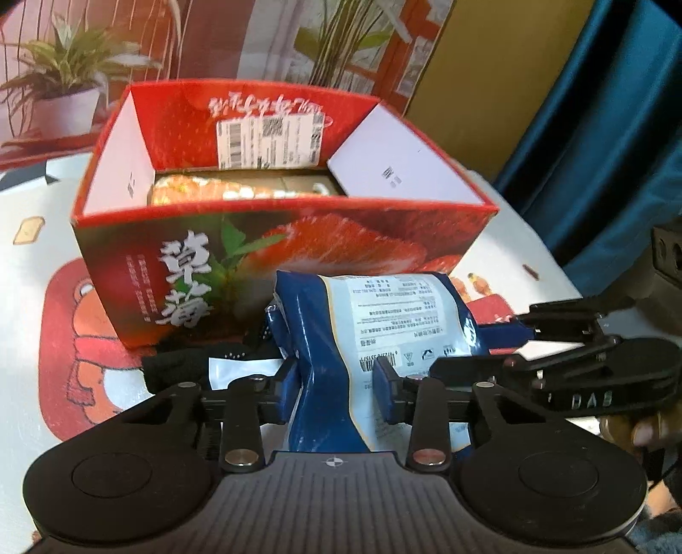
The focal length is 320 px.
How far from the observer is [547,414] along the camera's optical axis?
0.216 ft

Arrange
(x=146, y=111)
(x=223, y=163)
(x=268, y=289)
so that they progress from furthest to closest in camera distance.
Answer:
(x=223, y=163)
(x=146, y=111)
(x=268, y=289)

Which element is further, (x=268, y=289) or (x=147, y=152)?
(x=147, y=152)

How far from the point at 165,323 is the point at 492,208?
0.267m

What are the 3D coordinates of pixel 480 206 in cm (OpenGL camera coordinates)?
(11.8, 6.4, -23.1)

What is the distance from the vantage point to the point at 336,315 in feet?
0.516

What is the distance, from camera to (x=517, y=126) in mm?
644

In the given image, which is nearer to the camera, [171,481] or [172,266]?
[171,481]

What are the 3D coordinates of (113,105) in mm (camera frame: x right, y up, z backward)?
(-408, 337, -419)

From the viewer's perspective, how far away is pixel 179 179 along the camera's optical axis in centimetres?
28.6

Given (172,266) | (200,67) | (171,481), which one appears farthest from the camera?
(200,67)

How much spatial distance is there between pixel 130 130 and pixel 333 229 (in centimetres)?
22.7

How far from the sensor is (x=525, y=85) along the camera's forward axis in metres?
0.561

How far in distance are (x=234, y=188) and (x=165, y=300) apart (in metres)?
0.179

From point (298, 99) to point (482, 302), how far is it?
0.328m

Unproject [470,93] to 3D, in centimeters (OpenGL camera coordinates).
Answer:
(34.1, 47.6, -63.1)

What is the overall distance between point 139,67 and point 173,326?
51.7 cm

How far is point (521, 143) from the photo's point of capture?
62.7cm

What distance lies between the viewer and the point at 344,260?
215 millimetres

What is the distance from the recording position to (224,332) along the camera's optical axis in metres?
0.230

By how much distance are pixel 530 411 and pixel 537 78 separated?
0.844m

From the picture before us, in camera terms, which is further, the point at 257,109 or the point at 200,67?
the point at 200,67

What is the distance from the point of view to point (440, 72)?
610 mm
